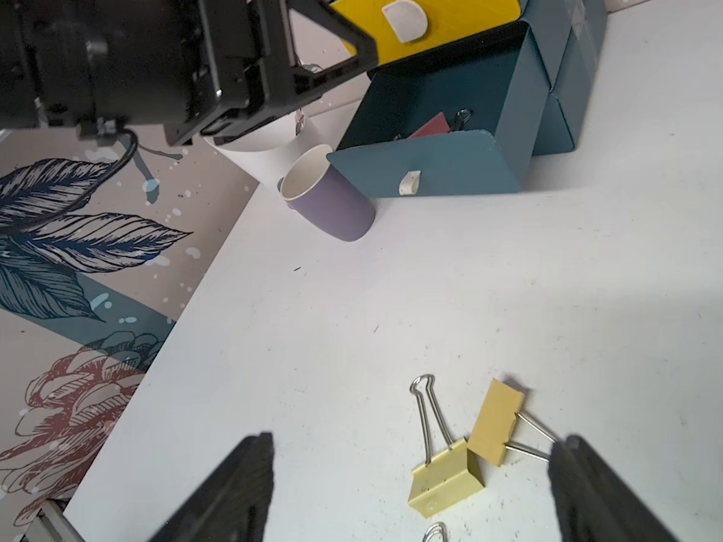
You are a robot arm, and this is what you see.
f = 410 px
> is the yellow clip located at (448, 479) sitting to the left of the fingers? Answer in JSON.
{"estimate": false}
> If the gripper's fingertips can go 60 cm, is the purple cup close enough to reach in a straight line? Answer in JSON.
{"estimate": true}
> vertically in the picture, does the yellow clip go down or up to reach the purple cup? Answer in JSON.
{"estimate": "up"}
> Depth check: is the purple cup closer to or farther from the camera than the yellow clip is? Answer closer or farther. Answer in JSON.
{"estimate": "farther"}
